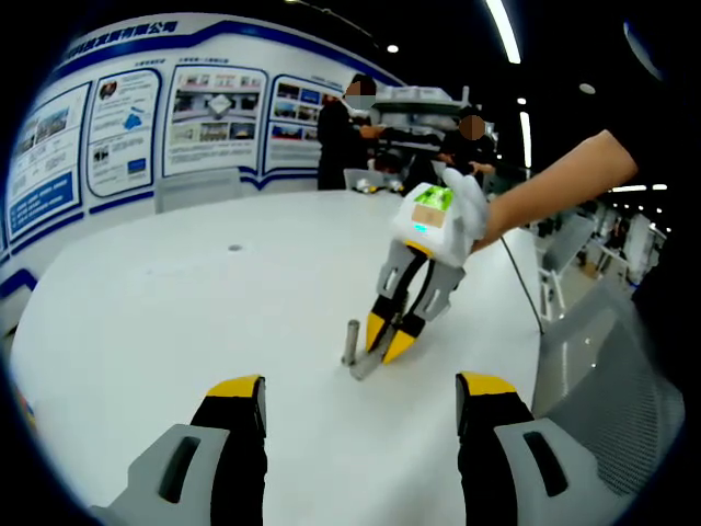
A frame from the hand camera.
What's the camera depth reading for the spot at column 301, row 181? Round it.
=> 96 in
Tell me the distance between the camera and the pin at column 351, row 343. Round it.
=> 9 in
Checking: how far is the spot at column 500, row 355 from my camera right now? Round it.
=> 11 in
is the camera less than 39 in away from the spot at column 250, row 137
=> No
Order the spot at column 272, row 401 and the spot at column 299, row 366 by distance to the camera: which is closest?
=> The spot at column 272, row 401
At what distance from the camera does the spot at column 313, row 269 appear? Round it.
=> 17 in
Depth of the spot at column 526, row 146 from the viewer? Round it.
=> 117 in
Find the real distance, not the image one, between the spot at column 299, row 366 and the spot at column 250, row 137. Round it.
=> 89 in
